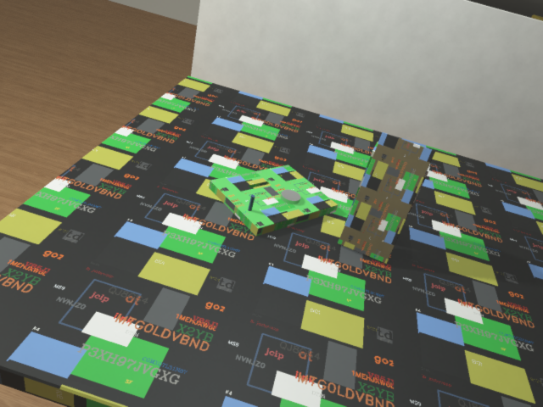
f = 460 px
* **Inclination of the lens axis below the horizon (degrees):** 33
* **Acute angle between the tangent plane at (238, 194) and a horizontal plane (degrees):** 0
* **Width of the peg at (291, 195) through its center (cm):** 3.4
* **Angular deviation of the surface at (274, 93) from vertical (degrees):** 0
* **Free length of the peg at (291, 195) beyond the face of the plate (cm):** 0.7
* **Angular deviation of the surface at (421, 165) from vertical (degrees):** 21
